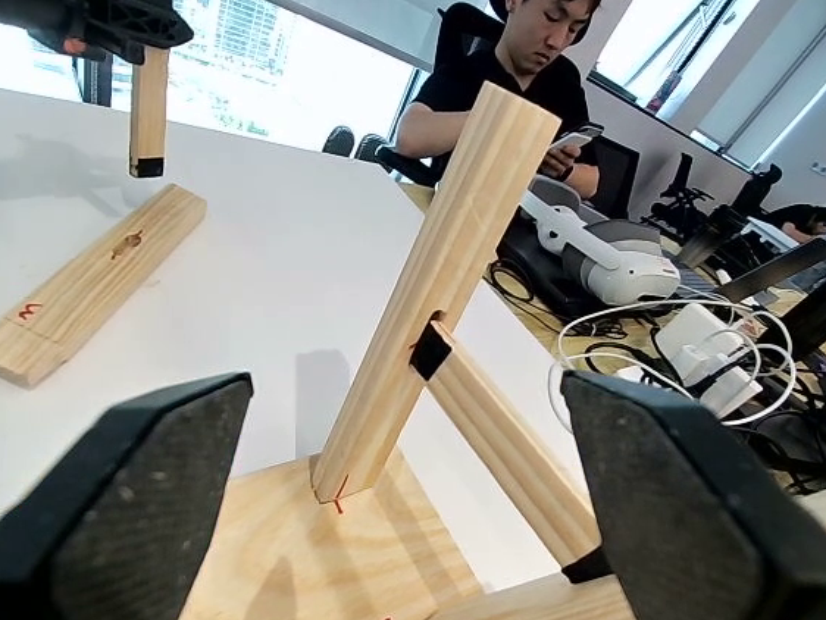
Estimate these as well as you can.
the wooden leg located at (506, 137) longest visible dimension (millimetres): 212
estimated width of the wooden leg located at (506, 137) (millimetres): 34
